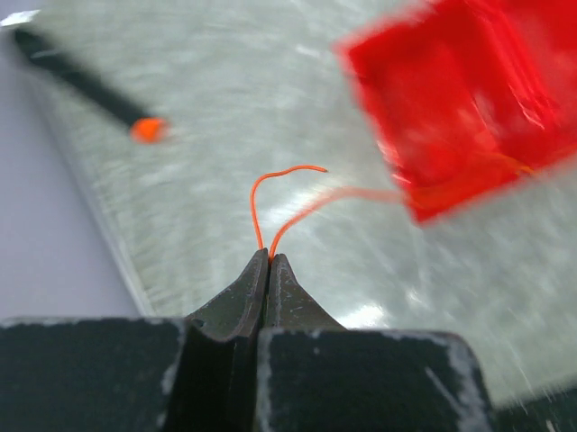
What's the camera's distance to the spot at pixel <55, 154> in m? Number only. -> 0.489
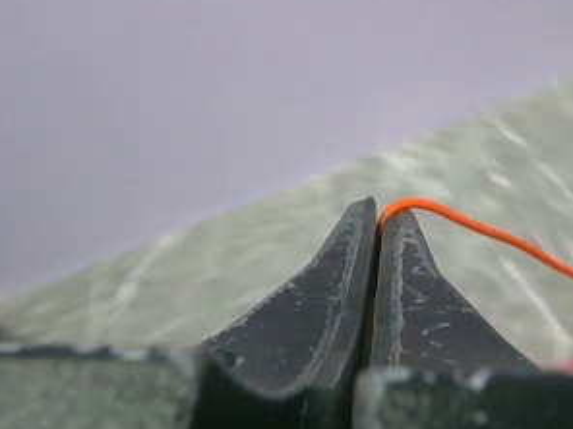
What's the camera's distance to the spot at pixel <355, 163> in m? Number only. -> 0.782
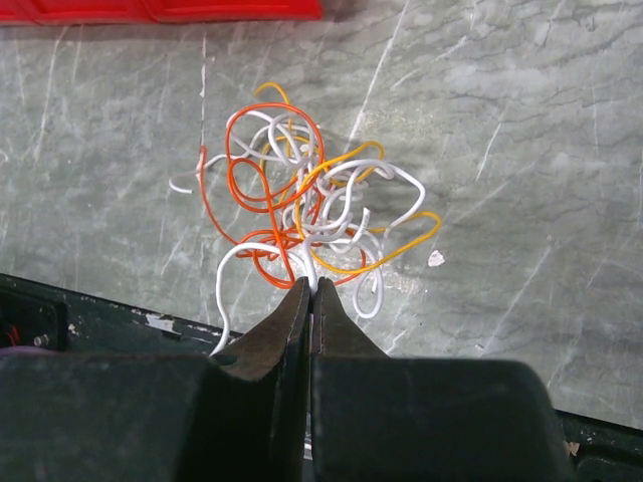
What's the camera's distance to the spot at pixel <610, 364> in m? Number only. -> 0.196
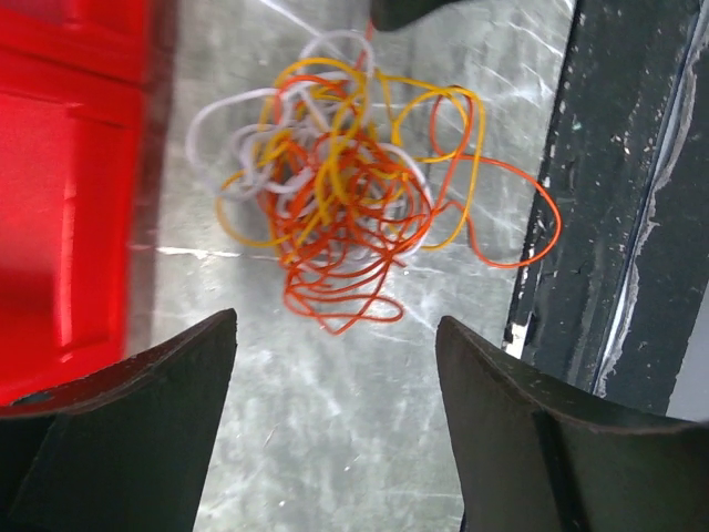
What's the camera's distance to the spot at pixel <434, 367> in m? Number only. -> 0.250
